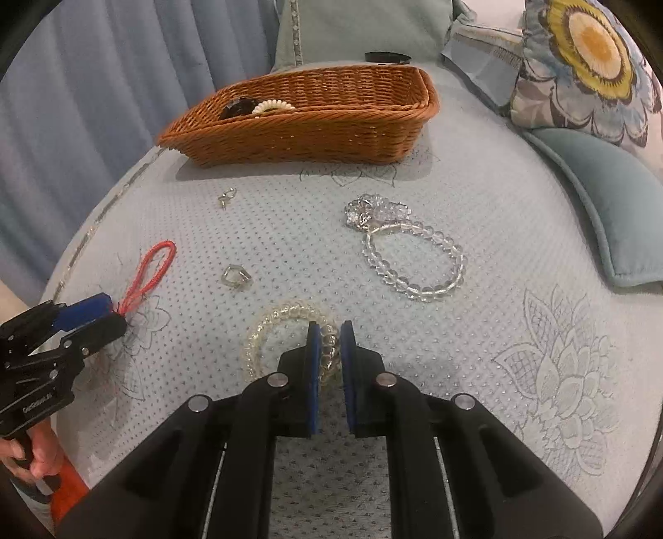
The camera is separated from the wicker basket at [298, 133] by 189 millimeters.
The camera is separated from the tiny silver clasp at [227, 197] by 211 millimeters.
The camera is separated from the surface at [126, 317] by 153 millimeters.
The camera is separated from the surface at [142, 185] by 281 millimeters.
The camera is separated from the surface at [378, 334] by 126 millimeters.
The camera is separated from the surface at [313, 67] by 735 millimeters.
